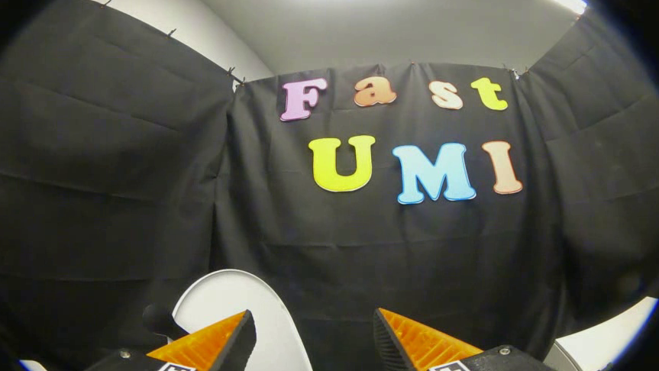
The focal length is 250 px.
Quick sanity check: the black cloth wall at (360, 266) more than 2300 millimetres out from the camera? Answer: No.
Camera-to-spot at (363, 356) range? Answer: 917 millimetres.
The spot at (433, 282) or the spot at (261, 93), farther from camera? Answer: The spot at (261, 93).
In this image, which is closer: the spot at (471, 251) or the spot at (281, 67)? Answer: The spot at (471, 251).
Quick one: depth of the spot at (169, 225)? Answer: 957 millimetres.
Depth estimate for the spot at (471, 198), please. Answer: 1050 millimetres.
What is the true 3D distance from the spot at (363, 356) to the black cloth wall at (360, 266)? Answer: 534 millimetres.
